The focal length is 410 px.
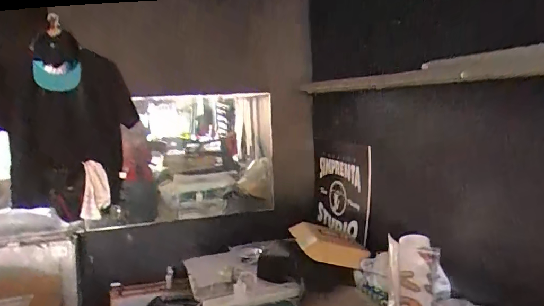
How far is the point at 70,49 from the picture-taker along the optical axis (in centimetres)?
169.6

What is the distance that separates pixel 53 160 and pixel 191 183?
1.195 m

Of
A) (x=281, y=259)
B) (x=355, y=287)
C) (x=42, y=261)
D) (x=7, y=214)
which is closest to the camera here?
(x=355, y=287)

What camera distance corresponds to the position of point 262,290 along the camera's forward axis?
1.410 m

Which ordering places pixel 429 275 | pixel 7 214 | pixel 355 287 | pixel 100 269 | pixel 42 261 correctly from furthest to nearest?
pixel 7 214 → pixel 100 269 → pixel 42 261 → pixel 355 287 → pixel 429 275

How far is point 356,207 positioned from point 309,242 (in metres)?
0.293

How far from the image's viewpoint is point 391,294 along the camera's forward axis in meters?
1.188

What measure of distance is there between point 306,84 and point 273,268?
74.0 centimetres

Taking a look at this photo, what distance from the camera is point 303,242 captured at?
1539mm

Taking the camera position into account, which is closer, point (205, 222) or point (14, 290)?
point (14, 290)

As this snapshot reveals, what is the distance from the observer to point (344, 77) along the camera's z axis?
1.309 metres

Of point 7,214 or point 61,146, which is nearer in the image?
point 61,146

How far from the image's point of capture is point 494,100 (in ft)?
3.403

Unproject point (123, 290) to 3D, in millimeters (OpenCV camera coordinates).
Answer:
(-672, 622, 1837)

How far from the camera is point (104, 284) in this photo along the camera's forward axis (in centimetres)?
186.2

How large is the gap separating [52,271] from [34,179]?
15.63 inches

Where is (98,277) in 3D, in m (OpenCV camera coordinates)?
(-0.791, 0.568, 1.856)

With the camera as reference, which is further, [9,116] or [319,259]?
[9,116]

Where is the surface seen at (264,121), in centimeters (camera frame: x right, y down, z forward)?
(-4.8, -21.2, 273.5)

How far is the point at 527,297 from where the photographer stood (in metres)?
1.327

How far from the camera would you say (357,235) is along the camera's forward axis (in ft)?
5.733

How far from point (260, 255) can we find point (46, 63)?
3.754 ft

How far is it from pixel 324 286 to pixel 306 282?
64 mm
